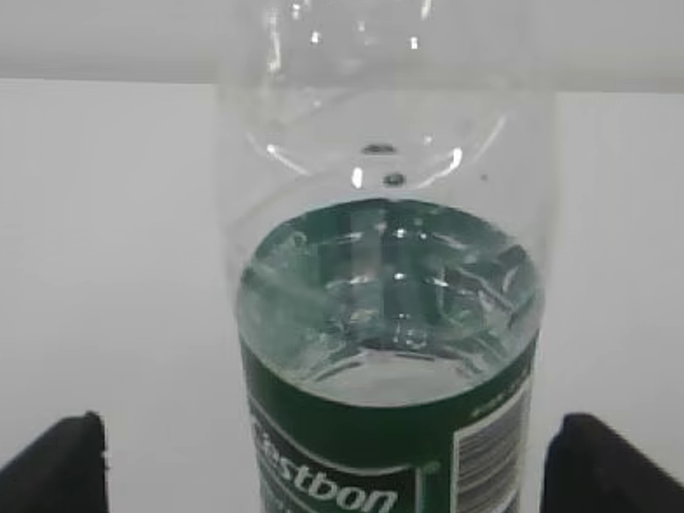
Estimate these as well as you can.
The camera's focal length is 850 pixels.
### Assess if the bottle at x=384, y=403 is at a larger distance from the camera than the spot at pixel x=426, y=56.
no

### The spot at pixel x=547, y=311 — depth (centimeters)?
28.1

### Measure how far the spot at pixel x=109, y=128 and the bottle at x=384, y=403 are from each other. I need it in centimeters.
30.6

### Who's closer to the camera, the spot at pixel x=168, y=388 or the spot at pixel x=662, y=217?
spot at pixel x=168, y=388

